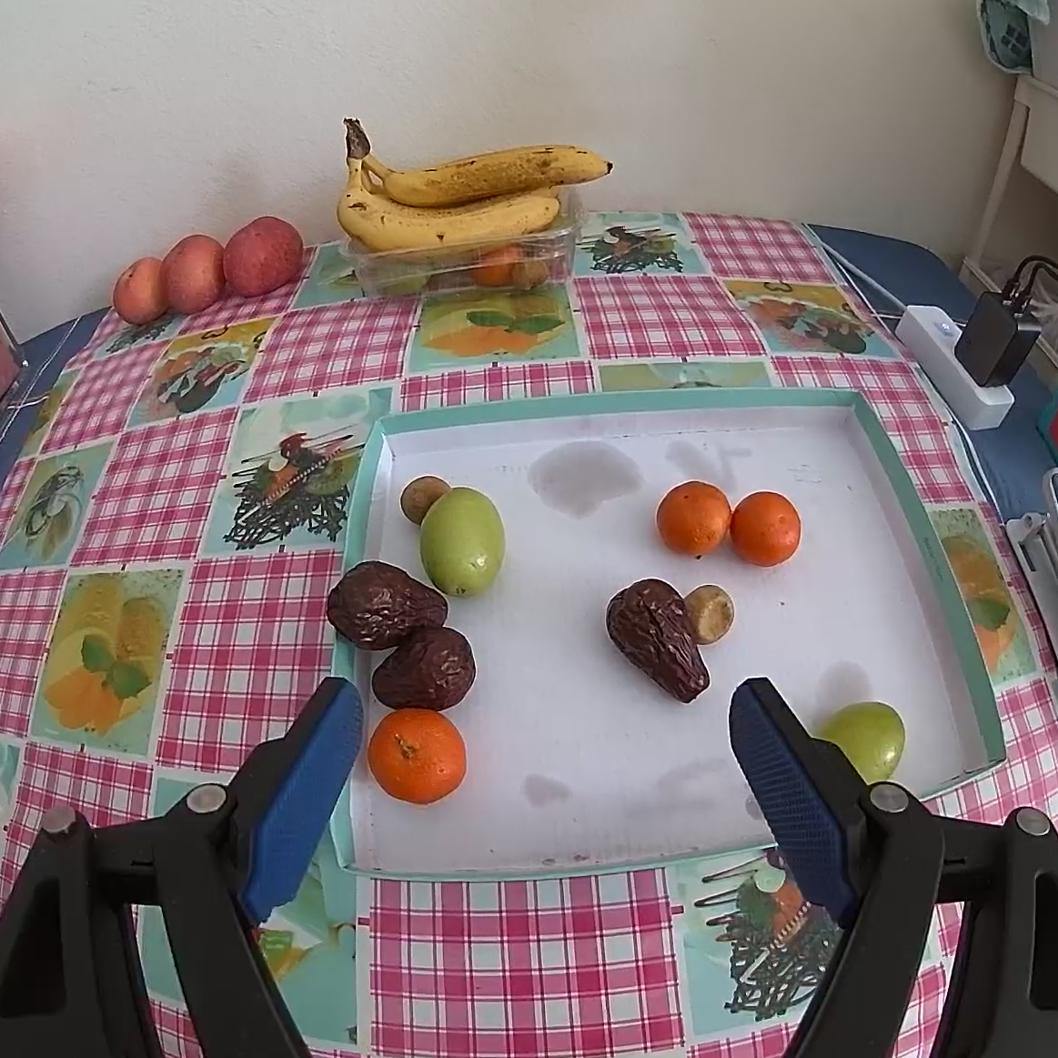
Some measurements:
In the real scene, the green fruit at (460, 540) and the power strip at (945, 360) are separated by 374 mm, point to point.
A gripper closing on the green fruit at (460, 540) needs an opening of about 38 mm.
The green fruit at (460, 540) lies at roughly 238 mm from the camera.
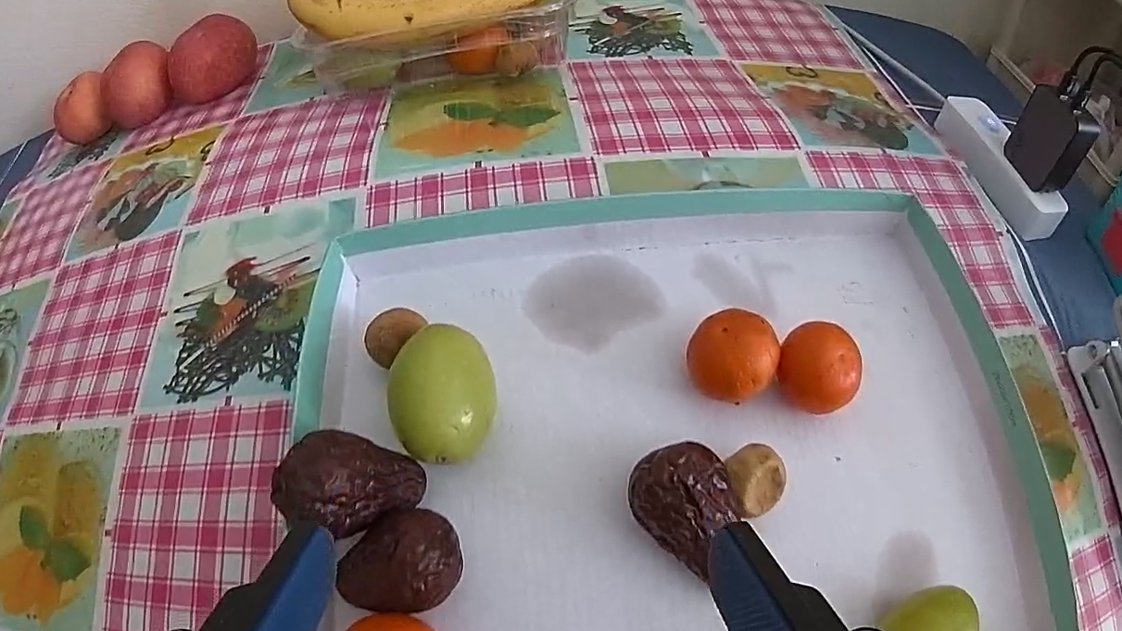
In the real scene, the small brown fruit at (392, 334) and the teal-rimmed tray at (975, 317) are separated by 255 mm, point to point.
The small brown fruit at (392, 334) lies at roughly 215 mm from the camera.
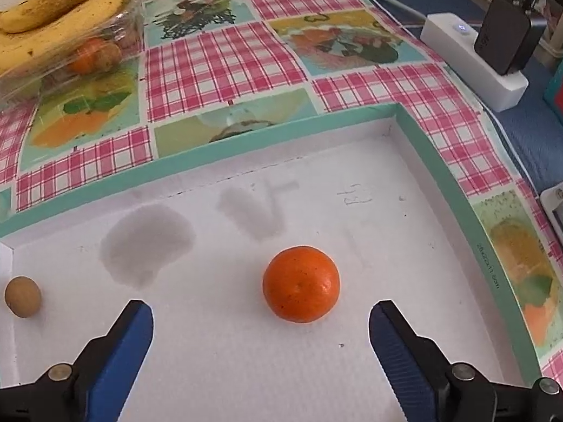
In the real scene, the white tray at (433, 159) and the orange at (301, 283) are separated by 108 mm, point to point.
The white tray at (433, 159) lies at roughly 171 mm from the camera.
